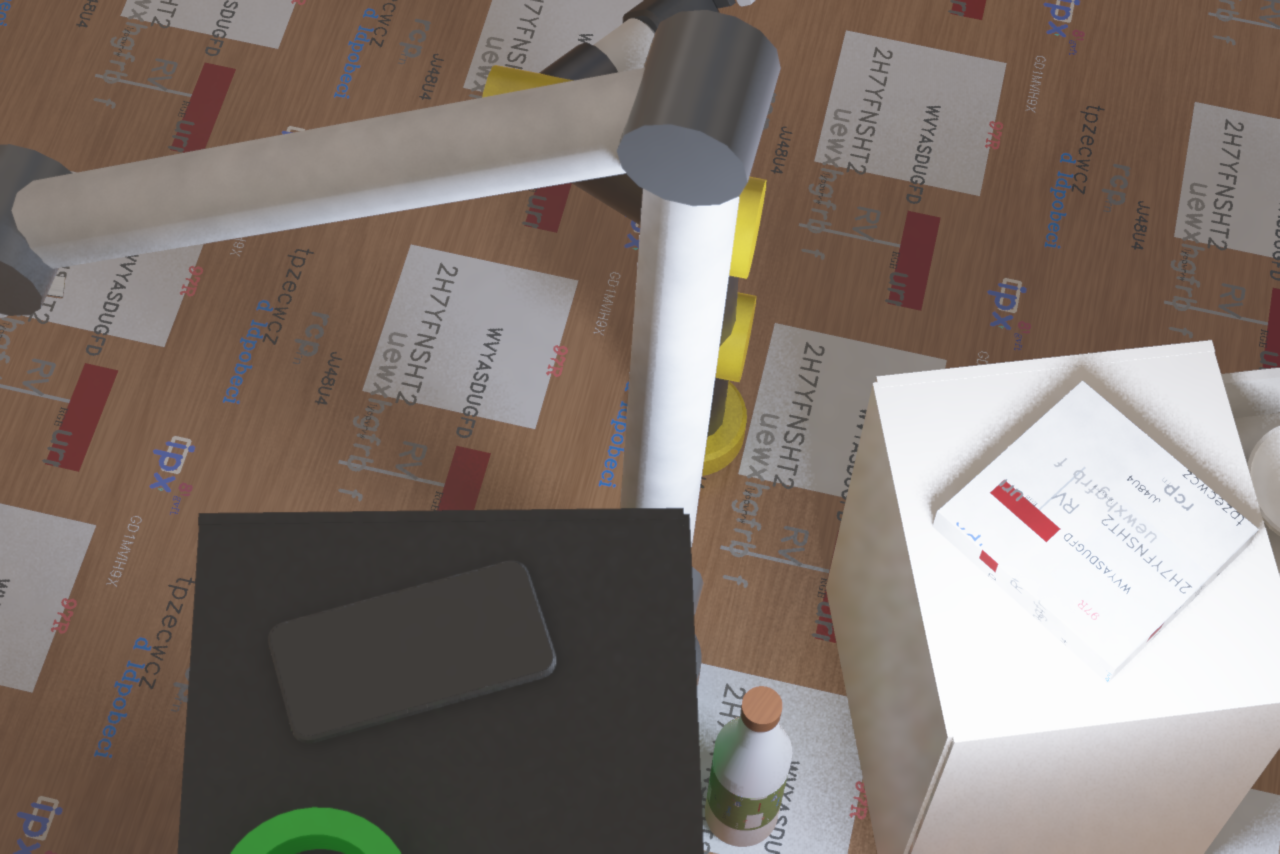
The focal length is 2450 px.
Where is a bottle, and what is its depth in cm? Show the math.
Pixel: (749, 771)
Opposite edges: (712, 758), (787, 774)
Span in pixels = sqrt((787 - 712)^2 + (774 - 758)^2) = 77 px
True span ≈ 5.8 cm
Distance = focal length * true span / span in pixels = 2450 * 5.8 / 77 = 184.5 cm
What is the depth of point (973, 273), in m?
2.255
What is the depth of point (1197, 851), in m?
1.959
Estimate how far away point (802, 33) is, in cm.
238.1
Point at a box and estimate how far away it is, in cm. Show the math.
Pixel: (1094, 530)
Opposite edges: (1007, 449), (1184, 607)
Span in pixels = sqrt((1184 - 1007)^2 + (607 - 449)^2) = 237 px
True span ≈ 16.5 cm
Distance = focal length * true span / span in pixels = 2450 * 16.5 / 237 = 170.6 cm
